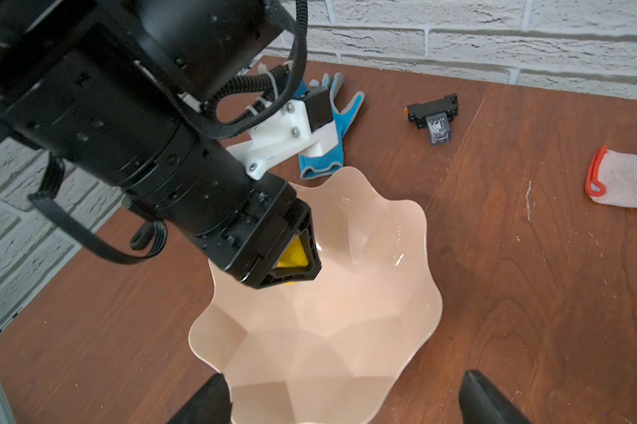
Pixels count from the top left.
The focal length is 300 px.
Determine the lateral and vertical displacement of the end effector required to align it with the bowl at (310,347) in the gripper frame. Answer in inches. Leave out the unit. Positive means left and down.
[1.3, 6.5]
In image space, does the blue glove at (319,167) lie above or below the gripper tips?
above
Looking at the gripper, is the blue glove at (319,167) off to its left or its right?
left
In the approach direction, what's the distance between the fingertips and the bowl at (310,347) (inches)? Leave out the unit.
6.3
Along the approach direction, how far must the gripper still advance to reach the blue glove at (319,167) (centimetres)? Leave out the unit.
36.5
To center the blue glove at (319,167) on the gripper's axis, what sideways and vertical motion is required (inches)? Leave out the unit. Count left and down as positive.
[1.3, 1.8]
